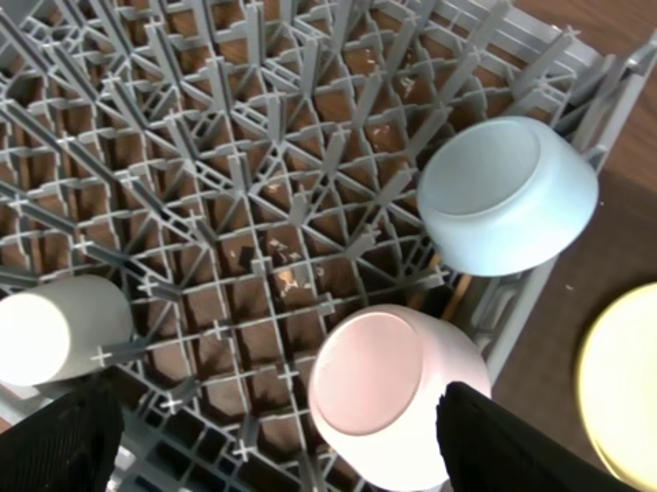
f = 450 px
In the direction the gripper is pointing, how far off is the yellow plate near [645, 377]? Approximately 8.3 in
How far away is the grey rack near [222, 193] from the hand's fingertips? Approximately 11.8 in
What side-to-side motion aligns the claw with the yellow plate near [645, 377]? 12.0 in right
